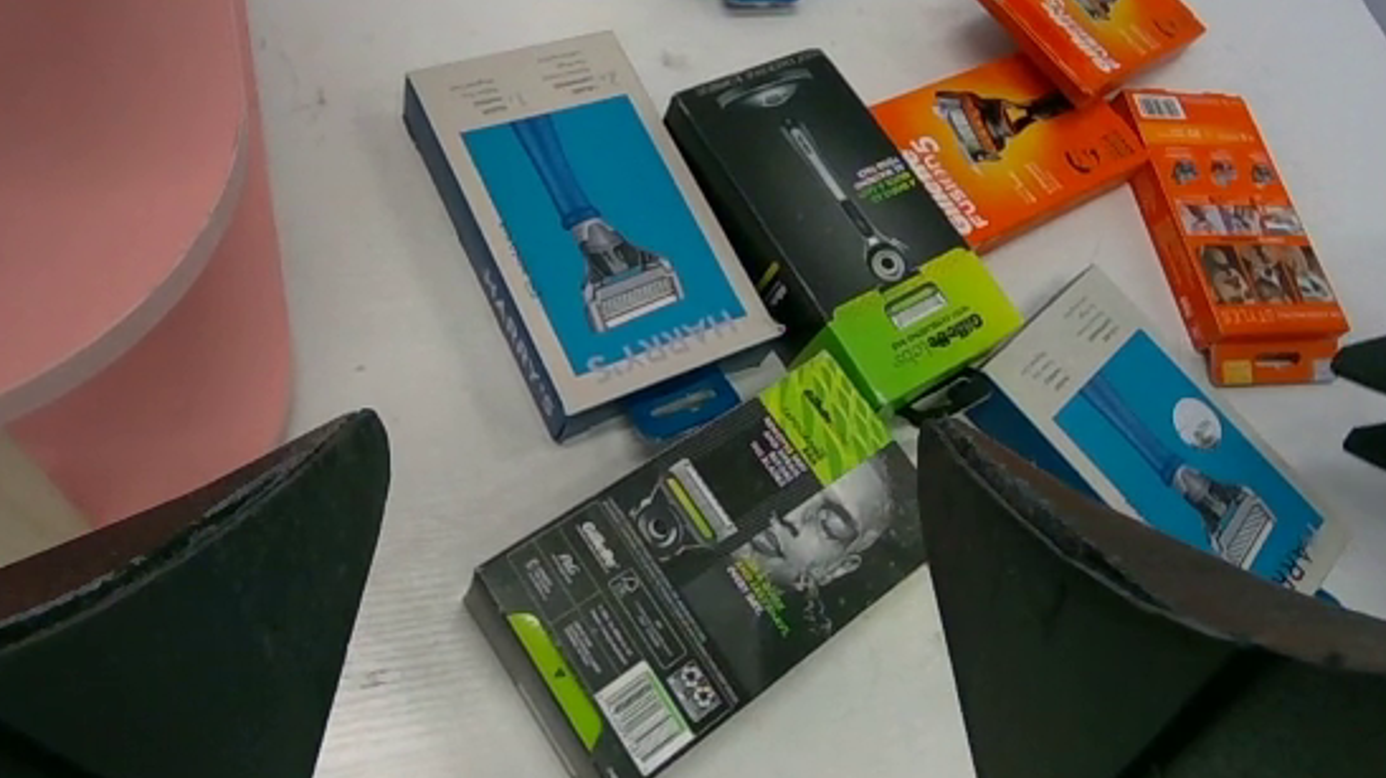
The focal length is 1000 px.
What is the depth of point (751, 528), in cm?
39.6
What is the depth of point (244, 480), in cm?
11.1
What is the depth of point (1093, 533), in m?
0.096
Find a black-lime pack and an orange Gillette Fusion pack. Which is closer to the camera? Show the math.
Black-lime pack: at (662, 604), depth ≈ 37.2 cm
Orange Gillette Fusion pack: at (1260, 307), depth ≈ 58.0 cm
Comparison: 37.2 < 58.0
Closer to the camera: black-lime pack
